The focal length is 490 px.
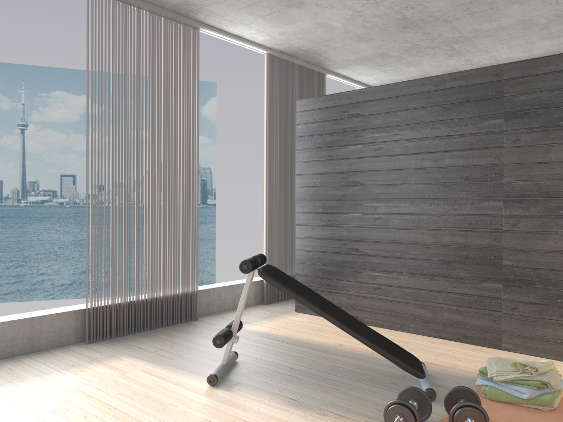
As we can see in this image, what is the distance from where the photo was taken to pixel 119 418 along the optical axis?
2.43 m

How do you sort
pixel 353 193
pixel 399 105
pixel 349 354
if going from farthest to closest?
1. pixel 353 193
2. pixel 399 105
3. pixel 349 354

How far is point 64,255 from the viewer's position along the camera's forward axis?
31.0 metres

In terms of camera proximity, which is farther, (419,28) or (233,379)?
(419,28)

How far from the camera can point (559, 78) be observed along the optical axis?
3396mm

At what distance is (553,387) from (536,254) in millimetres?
1178

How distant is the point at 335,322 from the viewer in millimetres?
2827

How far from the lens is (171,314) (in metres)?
4.34

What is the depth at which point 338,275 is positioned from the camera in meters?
4.60

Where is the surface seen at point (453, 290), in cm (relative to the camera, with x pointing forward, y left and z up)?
(388, -137, -63)

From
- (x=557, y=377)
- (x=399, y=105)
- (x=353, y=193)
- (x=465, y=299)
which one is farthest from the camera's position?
(x=353, y=193)

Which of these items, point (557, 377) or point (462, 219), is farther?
point (462, 219)

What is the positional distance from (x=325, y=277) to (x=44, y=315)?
2437 millimetres

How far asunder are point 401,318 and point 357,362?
993mm

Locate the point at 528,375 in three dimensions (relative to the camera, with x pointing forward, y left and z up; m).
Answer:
(2.60, -1.32, -0.88)

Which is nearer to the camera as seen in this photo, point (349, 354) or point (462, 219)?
point (349, 354)

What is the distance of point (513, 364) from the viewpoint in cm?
274

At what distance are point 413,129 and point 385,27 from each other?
1.17 meters

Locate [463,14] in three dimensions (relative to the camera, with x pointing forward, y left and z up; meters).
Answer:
(4.28, -1.60, 1.73)

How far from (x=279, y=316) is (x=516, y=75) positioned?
2.90 meters

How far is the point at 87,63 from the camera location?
3.72 m

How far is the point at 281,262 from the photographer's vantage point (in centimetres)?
548

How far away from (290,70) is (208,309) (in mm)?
2815
